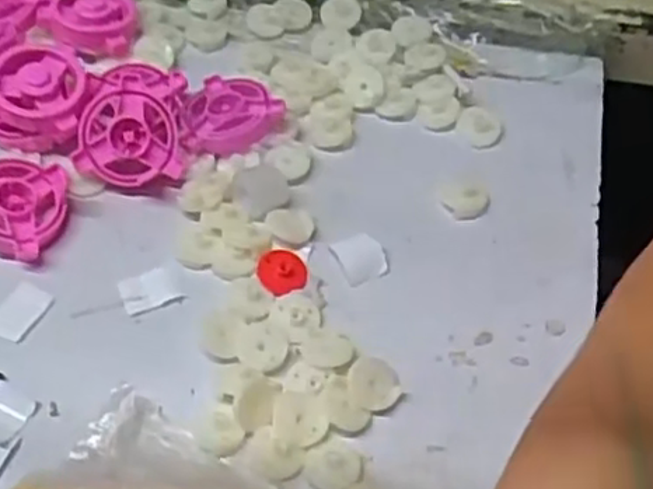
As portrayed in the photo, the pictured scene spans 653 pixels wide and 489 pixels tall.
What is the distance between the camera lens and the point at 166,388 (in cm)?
37.2

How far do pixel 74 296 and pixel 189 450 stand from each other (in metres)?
0.096

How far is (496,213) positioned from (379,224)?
0.193ft

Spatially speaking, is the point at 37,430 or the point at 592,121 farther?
the point at 592,121

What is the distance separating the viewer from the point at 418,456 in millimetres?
360

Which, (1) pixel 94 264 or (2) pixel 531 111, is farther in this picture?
(2) pixel 531 111

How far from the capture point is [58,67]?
0.443m

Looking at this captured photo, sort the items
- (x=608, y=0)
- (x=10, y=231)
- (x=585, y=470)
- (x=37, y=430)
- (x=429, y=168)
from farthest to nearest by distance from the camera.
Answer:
(x=608, y=0) → (x=429, y=168) → (x=10, y=231) → (x=37, y=430) → (x=585, y=470)

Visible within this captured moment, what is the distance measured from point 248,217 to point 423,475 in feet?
0.497

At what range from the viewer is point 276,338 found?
0.384 meters

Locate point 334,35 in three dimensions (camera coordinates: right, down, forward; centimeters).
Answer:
(0.4, -12.0, 49.9)

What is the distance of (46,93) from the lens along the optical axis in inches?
16.97

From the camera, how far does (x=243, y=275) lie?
40.7cm

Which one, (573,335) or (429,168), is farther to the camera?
(429,168)

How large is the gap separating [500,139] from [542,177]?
0.032 meters

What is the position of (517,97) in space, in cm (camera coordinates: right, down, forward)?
(10.4, -8.0, 47.8)

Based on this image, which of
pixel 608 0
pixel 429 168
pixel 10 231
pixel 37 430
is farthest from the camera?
pixel 608 0

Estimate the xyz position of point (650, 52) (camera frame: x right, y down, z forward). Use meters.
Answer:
(0.188, -0.111, 0.513)

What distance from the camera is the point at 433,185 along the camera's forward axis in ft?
1.449

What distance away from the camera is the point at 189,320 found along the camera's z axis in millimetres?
388

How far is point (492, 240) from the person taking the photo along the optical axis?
42.7 cm

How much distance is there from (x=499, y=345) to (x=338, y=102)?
16.1 centimetres

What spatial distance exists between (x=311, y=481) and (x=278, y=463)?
1.6 cm
